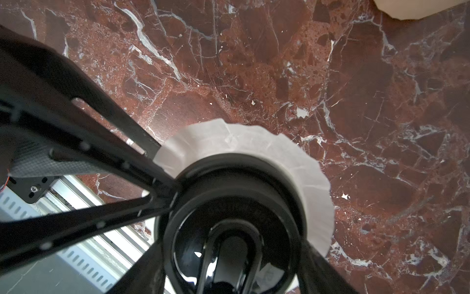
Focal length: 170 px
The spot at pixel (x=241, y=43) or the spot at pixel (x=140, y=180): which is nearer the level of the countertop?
spot at pixel (x=241, y=43)
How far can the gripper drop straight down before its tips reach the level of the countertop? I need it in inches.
7.0
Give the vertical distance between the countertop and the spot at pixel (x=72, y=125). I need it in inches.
8.4
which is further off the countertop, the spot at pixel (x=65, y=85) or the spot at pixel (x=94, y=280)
spot at pixel (x=65, y=85)
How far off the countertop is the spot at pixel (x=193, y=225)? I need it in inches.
7.4
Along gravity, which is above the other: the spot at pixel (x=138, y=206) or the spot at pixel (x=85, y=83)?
spot at pixel (x=138, y=206)
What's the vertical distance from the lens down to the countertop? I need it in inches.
10.3
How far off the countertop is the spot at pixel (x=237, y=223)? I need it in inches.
7.5
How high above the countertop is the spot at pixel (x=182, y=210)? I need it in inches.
7.5
